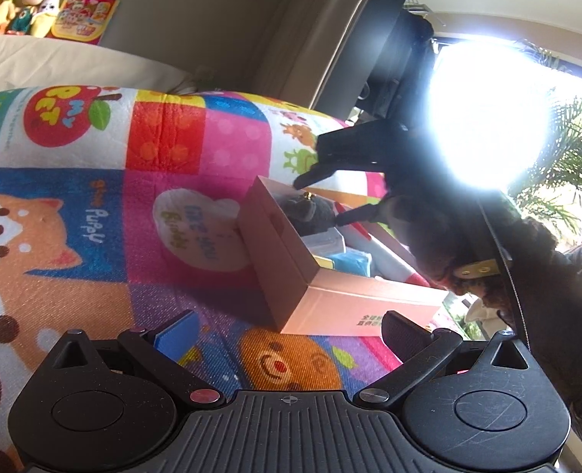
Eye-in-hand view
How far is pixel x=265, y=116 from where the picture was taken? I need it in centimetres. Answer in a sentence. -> The estimated depth of pixel x=265, y=116 from the camera is 41.9 cm.
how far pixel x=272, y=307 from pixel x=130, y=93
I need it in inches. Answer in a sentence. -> The direct distance between pixel x=272, y=307 and pixel x=130, y=93 works out to 13.0 in.
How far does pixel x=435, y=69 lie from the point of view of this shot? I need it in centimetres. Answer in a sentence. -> The range from the camera to pixel x=435, y=69 is 151.4 cm.
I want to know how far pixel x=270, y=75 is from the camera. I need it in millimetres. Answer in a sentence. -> Pixel x=270, y=75 has a depth from the camera of 819 mm.
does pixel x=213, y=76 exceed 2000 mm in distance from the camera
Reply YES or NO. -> NO
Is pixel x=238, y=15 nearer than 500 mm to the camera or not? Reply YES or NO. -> NO
